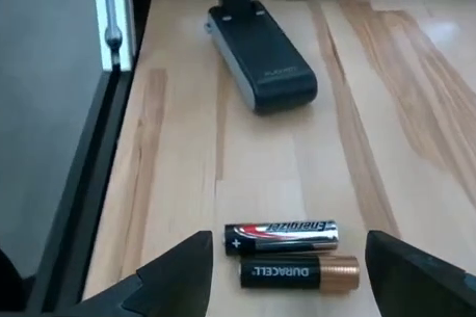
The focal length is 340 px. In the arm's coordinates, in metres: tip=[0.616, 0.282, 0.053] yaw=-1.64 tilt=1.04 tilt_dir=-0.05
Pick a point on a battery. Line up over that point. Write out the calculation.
Battery: pixel (295, 237)
Where the gripper would land: (284, 290)
Error right in the image ≈ 0.006 m
Error up in the image ≈ 0.021 m
Image right, in the arm's axes = (cos(yaw), sin(yaw)) = (cos(-1.64), sin(-1.64)) = (-0.069, -0.998)
Image up, in the arm's axes = (-sin(yaw), cos(yaw)) = (0.998, -0.069)
Move = error right · image right + error up · image up = 0.006 · (-0.069, -0.998) + 0.021 · (0.998, -0.069) = (0.021, -0.007) m
Target = tip + move = (0.616, 0.282) + (0.021, -0.007) = (0.637, 0.275) m
Length of the move = √(0.021² + (-0.007)²) = 0.022 m
Already lined up (within 0.02 m)? 0.022 ≥ 0.02, so no
